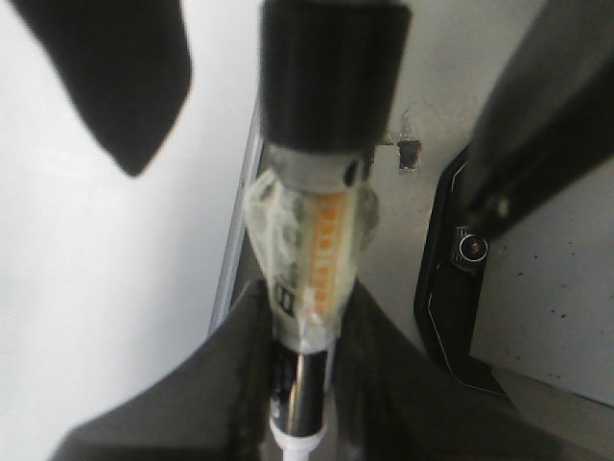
nearer item, the spot at pixel (194, 157) vs the spot at pixel (47, 183): The spot at pixel (47, 183)
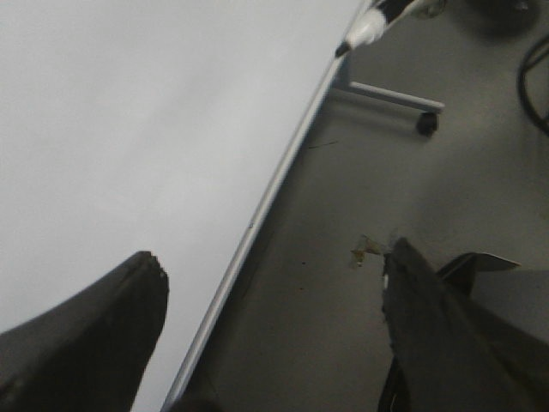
nearer item, the spot at pixel (292, 352) vs the spot at pixel (164, 45): The spot at pixel (164, 45)
